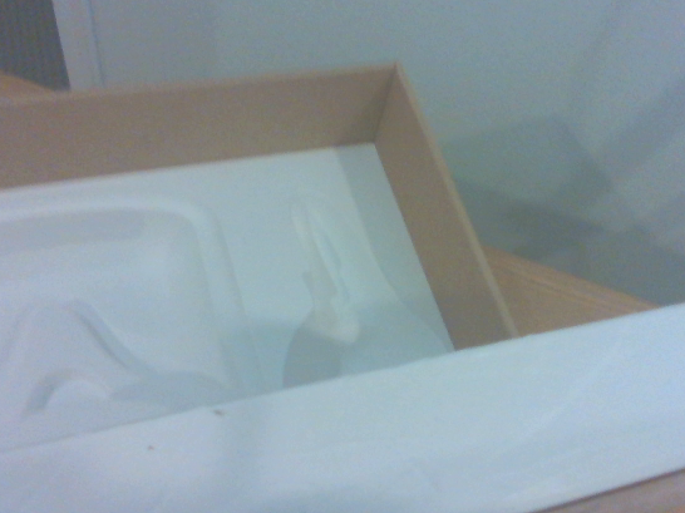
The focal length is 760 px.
How far does the white moulded insert at (138, 324) lie from the point of view of this shot?
a. 0.94 metres
b. 0.46 metres
b
How far does the spot at pixel (382, 206) lie from the point of view of this shot?
a. 0.26 metres
b. 0.53 metres
b
How far does the spot at pixel (397, 269) lie from the point of view of this shot?
a. 0.51 metres
b. 4.34 metres
c. 2.12 metres
d. 1.04 metres
a
